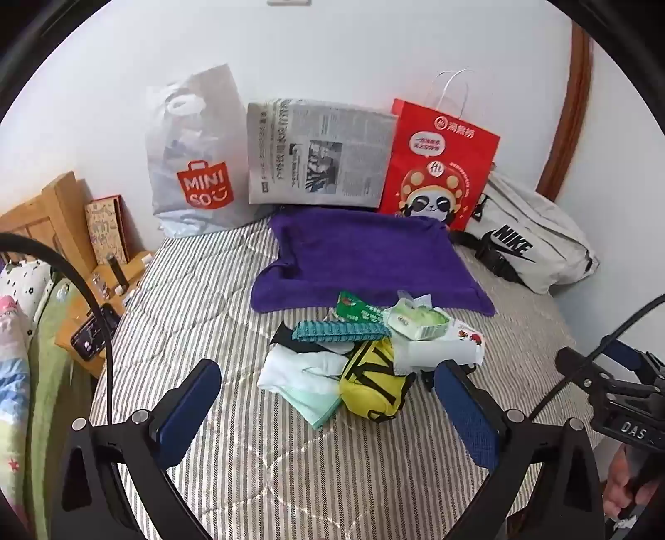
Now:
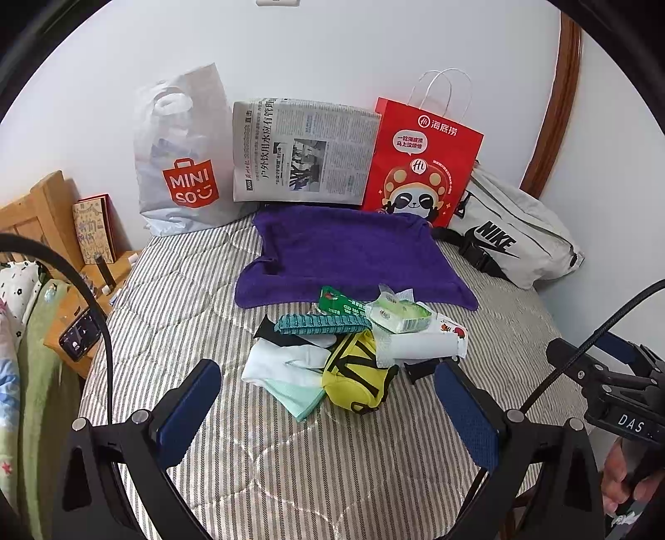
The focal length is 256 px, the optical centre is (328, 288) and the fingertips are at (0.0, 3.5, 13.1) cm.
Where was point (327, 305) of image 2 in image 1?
[345, 311]
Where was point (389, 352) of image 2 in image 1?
[407, 360]
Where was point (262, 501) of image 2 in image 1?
[275, 507]
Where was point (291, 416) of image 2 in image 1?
[306, 424]
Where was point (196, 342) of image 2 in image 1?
[211, 347]
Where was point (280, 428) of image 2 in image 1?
[296, 435]
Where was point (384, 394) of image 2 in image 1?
[401, 402]
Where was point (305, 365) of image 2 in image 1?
[322, 372]
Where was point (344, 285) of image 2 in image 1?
[361, 290]
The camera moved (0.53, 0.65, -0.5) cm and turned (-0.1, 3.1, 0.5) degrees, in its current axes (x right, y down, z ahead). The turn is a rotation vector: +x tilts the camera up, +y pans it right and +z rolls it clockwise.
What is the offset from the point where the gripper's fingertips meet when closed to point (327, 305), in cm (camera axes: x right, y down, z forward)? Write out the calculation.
Match in image 1: (345, 311)
Lens distortion: small
Corrected for the turn = (345, 311) rotated by (0.1, -3.1, -0.5) degrees = (331, 310)
Shift in y = 310 − 305 = 5 px, too small to triangulate
Depth ≈ 33.1 cm
Right of the camera = (x − centre x) × depth / focal length = (327 − 328) × 33.1 / 256 = -0.1 cm
Down from the camera = (y − centre y) × depth / focal length = (305 − 288) × 33.1 / 256 = 2.2 cm
From the fingertips = (right, down, depth) − fingertips = (-0.1, 2.2, 33.1) − (0.0, 3.5, 13.1) = (-0.1, -1.3, 20.0) cm
Is that point where the fingertips would close? no
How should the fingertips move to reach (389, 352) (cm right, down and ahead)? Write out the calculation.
Match in image 1: (407, 360)
Lens distortion: small
Corrected for the turn = (407, 360) rotated by (0.1, -3.1, -0.5) degrees = (393, 358)
Shift in y = 358 − 352 = 6 px, too small to triangulate
Depth ≈ 29.5 cm
Right of the camera ≈ 7.4 cm
Down from the camera ≈ 7.7 cm
From the fingertips = (right, down, depth) − fingertips = (7.4, 7.7, 29.5) − (0.0, 3.5, 13.1) = (7.4, 4.2, 16.4) cm
Is that point where the fingertips would close? no
